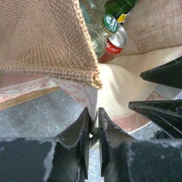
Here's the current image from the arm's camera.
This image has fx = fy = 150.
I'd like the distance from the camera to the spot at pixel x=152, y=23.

0.277 metres.

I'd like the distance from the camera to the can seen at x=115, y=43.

0.270 metres.

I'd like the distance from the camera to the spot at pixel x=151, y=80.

0.214 metres.

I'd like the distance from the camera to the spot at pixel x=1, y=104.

0.251 metres.

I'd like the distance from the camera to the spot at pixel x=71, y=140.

0.075 metres.

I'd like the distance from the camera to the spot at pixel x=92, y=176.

0.314 metres.

